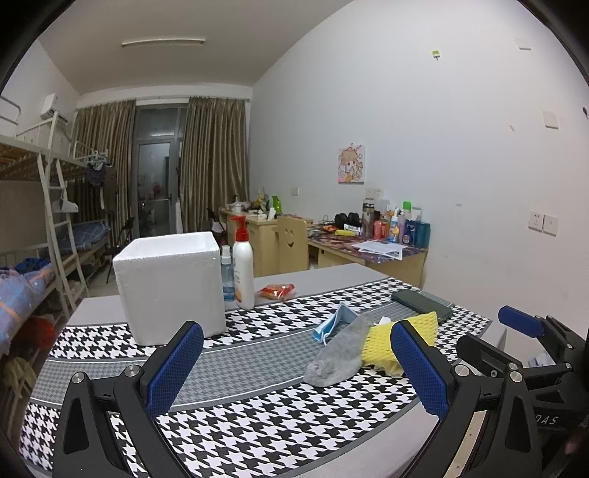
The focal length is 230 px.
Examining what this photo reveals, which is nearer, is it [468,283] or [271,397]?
[271,397]

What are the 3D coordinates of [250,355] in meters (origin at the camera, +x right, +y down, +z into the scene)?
(-0.073, 0.159, 0.334)

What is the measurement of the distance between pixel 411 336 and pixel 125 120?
4.326m

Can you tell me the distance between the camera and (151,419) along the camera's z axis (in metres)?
0.044

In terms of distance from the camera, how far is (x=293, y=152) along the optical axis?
2402 mm

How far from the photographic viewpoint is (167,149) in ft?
10.263

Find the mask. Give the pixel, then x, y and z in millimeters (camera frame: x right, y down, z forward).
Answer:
(345, 313), at (96, 112, 426)

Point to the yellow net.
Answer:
[383,341]

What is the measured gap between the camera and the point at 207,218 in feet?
11.301

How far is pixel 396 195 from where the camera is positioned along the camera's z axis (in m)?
1.350

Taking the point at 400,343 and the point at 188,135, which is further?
the point at 188,135

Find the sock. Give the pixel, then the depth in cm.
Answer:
[341,355], 32.4 cm

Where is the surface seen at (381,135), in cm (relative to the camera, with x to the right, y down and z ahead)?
(60.2, -85.2, 136.1)

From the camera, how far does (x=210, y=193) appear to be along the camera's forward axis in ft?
11.665

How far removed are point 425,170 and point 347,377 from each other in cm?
129.6

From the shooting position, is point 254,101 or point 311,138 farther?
point 254,101

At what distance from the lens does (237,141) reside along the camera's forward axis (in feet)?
11.634

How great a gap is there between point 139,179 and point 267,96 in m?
2.507

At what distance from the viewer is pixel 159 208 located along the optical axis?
333.4 centimetres

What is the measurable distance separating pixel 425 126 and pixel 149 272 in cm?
150.5
